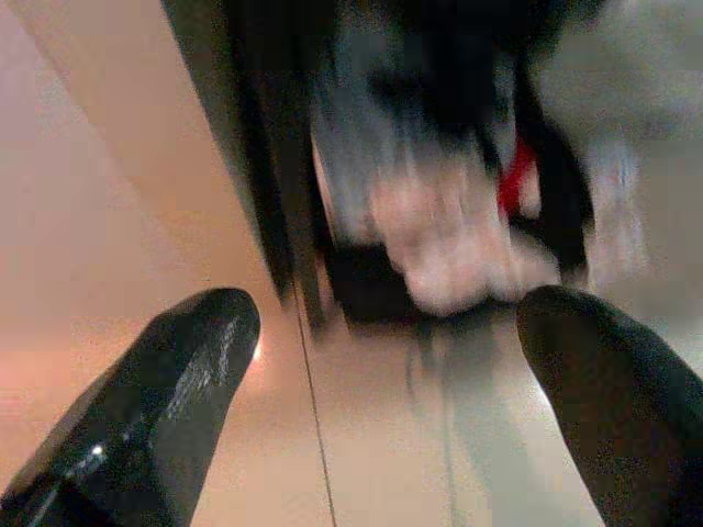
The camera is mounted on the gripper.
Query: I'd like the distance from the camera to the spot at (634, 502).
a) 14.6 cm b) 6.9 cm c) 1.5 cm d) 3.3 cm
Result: b) 6.9 cm
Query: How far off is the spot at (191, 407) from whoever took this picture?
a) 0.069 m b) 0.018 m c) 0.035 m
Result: a) 0.069 m
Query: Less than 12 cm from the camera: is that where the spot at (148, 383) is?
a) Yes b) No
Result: a) Yes
